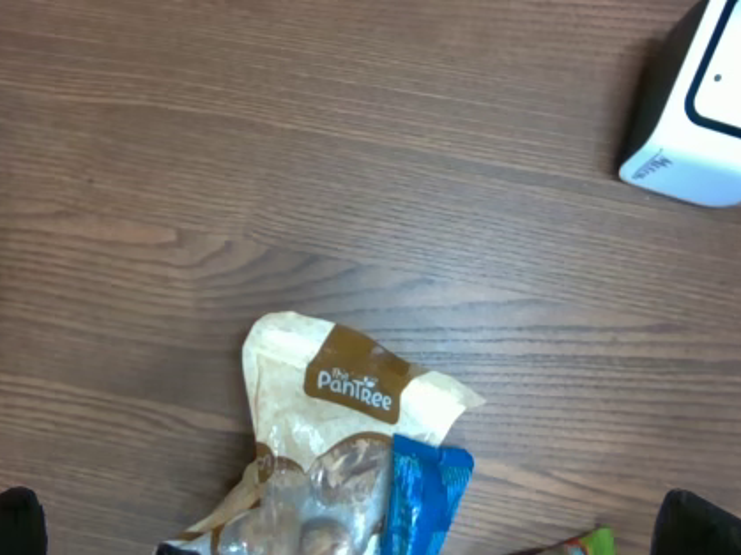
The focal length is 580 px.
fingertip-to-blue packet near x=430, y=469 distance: 296 mm
